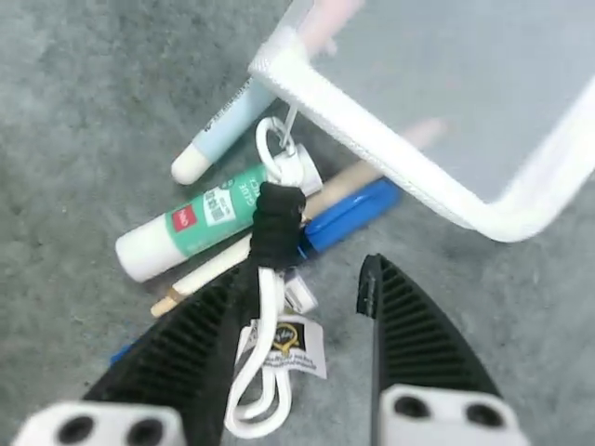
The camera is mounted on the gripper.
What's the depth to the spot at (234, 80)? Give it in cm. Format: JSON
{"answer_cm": 16.1}

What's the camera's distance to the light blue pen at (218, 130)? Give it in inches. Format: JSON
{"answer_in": 6.1}

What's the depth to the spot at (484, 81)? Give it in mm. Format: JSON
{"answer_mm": 168}

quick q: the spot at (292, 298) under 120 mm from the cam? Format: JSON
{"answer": false}

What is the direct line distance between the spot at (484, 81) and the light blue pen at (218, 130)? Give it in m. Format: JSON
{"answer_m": 0.106}

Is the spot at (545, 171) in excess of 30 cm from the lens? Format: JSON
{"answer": false}

